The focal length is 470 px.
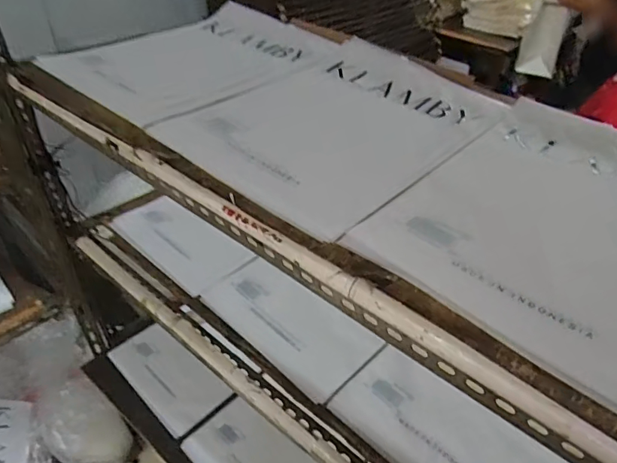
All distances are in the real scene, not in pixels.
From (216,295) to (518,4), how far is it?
200.3cm

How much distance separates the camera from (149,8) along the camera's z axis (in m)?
1.453

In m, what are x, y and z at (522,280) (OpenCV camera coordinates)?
(0.191, 0.044, 0.421)

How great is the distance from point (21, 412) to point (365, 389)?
102.9 cm

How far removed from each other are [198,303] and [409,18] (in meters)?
1.719

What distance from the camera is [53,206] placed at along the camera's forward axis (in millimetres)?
936

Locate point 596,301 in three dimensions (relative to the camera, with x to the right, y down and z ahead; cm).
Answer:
(24.4, 5.9, 39.9)

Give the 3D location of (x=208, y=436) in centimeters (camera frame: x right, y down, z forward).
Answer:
(-21.4, 43.8, 102.0)

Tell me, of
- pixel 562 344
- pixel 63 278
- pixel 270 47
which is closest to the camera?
pixel 562 344

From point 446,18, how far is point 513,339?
2.134m

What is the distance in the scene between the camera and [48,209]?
0.968 meters

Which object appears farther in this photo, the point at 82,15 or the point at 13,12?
the point at 82,15

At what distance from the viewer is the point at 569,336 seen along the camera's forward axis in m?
0.372

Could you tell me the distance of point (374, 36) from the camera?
2124 mm

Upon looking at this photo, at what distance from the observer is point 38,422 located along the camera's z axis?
4.165ft

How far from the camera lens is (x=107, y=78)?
2.314 ft

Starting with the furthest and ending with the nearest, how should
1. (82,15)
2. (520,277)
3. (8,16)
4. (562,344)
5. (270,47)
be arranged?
1. (82,15)
2. (8,16)
3. (270,47)
4. (520,277)
5. (562,344)

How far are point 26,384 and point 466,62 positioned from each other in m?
2.158

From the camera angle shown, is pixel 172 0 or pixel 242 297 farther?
pixel 172 0

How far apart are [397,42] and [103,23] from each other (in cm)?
126.7

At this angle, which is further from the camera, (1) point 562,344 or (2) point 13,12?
(2) point 13,12

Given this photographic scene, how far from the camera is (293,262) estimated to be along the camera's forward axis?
0.452 metres

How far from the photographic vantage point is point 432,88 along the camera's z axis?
0.702m
